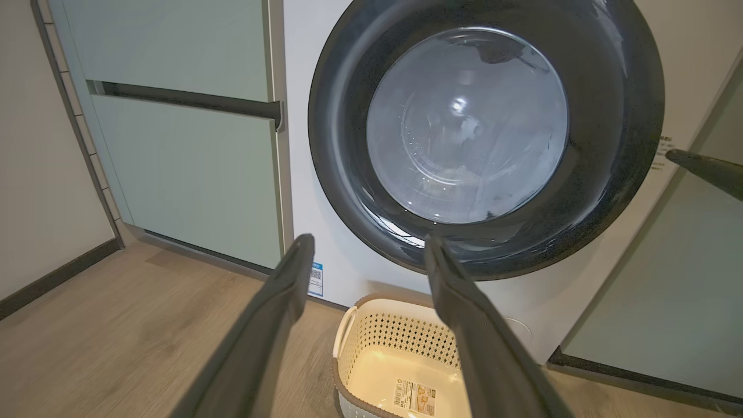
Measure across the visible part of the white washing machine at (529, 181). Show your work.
Actual size ≈ 60.8 cm
Opposite edges: (291, 181), (667, 181)
Apparent size = 667 - 291 = 376 px
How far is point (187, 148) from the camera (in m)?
0.642
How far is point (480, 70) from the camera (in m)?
0.397
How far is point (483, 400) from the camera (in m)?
0.057
